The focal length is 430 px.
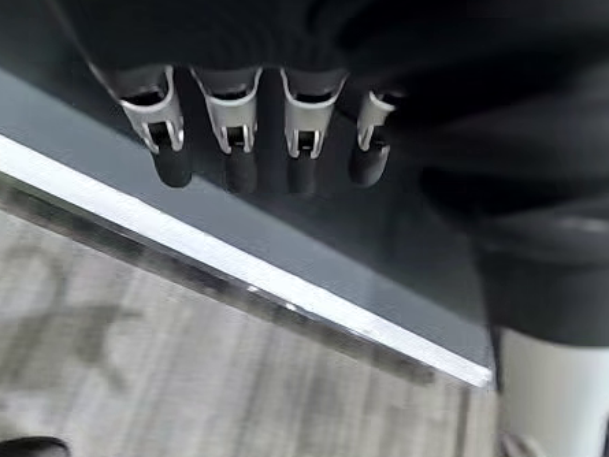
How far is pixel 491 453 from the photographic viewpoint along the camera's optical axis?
85.4 cm

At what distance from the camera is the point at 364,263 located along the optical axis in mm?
639

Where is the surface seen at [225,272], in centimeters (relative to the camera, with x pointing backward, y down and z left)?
(-53.1, 5.6, 9.9)

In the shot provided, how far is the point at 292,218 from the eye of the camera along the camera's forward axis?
23.65 inches

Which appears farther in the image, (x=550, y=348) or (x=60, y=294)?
(x=60, y=294)

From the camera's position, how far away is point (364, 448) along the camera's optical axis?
71.5 cm

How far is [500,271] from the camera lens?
0.071 metres

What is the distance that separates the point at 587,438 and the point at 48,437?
60.9 cm

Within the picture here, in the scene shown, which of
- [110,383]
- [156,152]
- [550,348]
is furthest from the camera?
[110,383]

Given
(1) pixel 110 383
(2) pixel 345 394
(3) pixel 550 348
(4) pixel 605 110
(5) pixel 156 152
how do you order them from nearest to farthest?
1. (4) pixel 605 110
2. (3) pixel 550 348
3. (5) pixel 156 152
4. (1) pixel 110 383
5. (2) pixel 345 394

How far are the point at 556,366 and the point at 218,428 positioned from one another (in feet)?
2.037

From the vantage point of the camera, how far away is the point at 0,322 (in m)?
0.529

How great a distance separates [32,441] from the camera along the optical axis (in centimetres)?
49.7

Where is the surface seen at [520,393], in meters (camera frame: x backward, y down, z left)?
(-0.092, 0.037, -0.048)

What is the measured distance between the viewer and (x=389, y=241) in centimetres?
67.9

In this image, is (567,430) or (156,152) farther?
(156,152)

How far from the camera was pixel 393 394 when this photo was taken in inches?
30.71

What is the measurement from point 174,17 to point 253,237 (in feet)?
1.610

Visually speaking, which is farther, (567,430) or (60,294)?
(60,294)

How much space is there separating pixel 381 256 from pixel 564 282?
60.3 cm

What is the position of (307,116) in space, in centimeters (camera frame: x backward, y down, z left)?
(-13.5, -3.3, -0.1)

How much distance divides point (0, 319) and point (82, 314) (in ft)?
0.302

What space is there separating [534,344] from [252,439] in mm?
639
